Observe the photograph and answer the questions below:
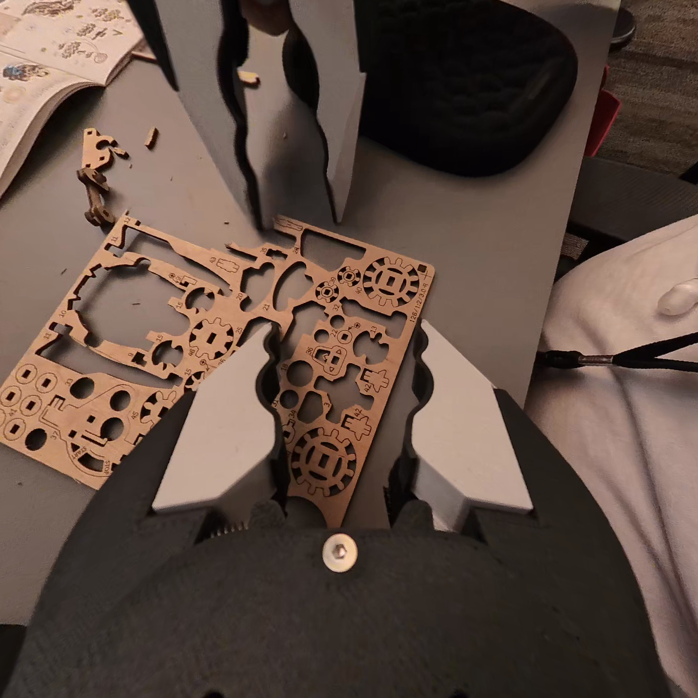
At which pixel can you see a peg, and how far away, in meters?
(152, 136), 0.197 meters

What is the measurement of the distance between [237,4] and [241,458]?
18.1cm

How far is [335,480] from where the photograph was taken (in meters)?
0.13

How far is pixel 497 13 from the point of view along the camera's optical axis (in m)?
0.19

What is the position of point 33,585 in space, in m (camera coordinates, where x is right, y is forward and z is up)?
(-0.138, 0.128, -0.104)

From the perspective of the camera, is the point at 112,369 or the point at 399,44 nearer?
the point at 112,369

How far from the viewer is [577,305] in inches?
6.78

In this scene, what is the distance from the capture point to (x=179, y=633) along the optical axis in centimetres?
4.2

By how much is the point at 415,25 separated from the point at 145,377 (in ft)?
0.89

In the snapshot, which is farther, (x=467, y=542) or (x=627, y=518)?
(x=627, y=518)

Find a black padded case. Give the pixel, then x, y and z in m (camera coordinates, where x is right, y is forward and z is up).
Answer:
(472,94), at (0.072, 0.171, 0.149)

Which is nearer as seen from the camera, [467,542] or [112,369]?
[467,542]

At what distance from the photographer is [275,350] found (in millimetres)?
125

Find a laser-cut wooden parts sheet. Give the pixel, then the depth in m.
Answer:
(240, 296), 0.160 m

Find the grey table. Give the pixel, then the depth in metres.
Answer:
(472, 264), 0.162 metres

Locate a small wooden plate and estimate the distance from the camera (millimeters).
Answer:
(94, 147), 195 millimeters

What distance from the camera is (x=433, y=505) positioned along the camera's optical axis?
69 mm

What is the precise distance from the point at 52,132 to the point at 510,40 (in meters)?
0.31

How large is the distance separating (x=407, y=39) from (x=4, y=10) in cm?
33.4

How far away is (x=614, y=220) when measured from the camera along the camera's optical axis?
290mm

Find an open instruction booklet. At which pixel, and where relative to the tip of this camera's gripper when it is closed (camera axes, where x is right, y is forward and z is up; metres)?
[56, 56], offset (-0.220, 0.069, 0.206)

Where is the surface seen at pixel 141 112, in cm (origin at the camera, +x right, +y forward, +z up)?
(-14.6, 20.6, 16.6)

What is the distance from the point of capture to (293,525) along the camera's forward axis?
5.13 inches
